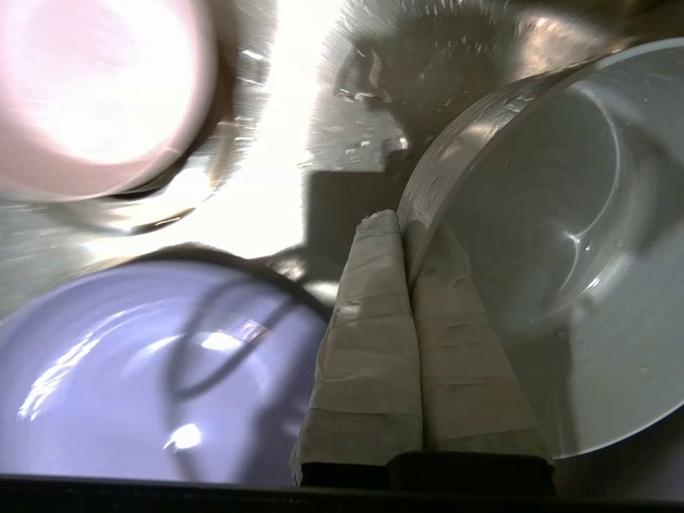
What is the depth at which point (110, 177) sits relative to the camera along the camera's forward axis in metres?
0.22

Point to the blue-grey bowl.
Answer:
[620, 234]

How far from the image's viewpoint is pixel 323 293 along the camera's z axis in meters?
0.26

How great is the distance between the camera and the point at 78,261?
0.816ft

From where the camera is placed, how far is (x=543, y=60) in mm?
229
